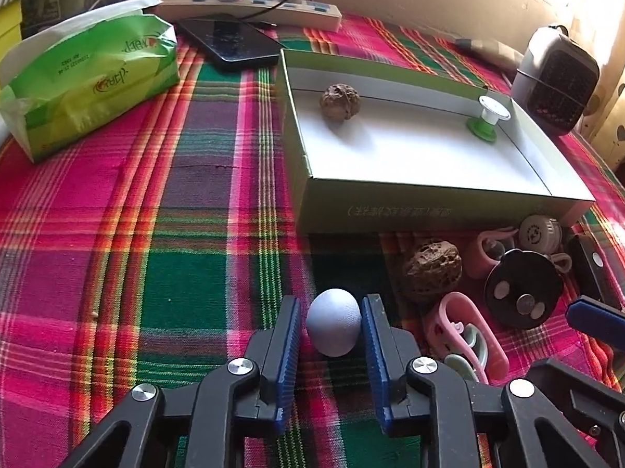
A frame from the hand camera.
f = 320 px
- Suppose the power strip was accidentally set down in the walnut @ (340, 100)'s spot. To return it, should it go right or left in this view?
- Left
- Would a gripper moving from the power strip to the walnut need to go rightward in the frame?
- Yes
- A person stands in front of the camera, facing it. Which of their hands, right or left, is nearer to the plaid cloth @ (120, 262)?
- Right
